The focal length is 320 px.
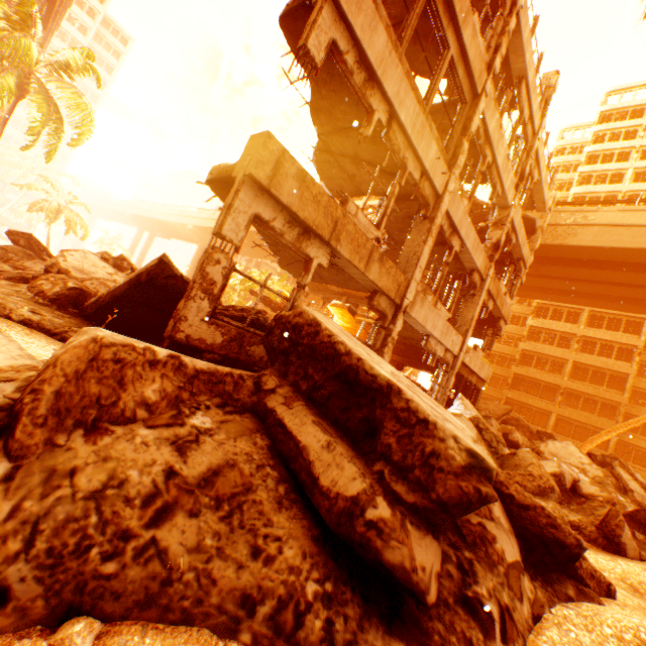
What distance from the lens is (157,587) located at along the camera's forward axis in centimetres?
204

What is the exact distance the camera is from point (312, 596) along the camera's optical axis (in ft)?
7.14

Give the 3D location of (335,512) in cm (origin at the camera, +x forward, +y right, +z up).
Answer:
(250, 10, -146)

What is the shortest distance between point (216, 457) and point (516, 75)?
14.3 m

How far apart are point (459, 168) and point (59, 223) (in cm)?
7926

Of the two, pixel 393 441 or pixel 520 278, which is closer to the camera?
pixel 393 441

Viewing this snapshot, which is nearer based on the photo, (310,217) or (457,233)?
(310,217)

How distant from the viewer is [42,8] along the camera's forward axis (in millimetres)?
18453

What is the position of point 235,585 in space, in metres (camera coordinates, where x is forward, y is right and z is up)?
(2.11, -0.57, -1.72)

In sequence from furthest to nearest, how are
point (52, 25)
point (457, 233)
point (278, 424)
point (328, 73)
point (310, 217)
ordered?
point (52, 25), point (457, 233), point (328, 73), point (310, 217), point (278, 424)

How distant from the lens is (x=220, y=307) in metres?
5.72

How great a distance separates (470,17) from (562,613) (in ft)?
35.3

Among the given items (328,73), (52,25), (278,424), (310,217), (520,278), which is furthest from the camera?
(52,25)

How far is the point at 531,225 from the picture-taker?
17.3m

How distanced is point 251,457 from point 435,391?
31.7 feet

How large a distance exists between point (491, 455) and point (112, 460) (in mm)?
7225

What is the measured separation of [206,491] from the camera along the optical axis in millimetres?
2518

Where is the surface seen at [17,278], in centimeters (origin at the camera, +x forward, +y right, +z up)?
(767, -725, 107)

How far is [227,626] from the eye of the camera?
205 cm

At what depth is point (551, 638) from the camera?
280 centimetres

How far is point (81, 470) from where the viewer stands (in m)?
2.12

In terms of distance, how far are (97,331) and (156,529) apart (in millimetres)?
1688
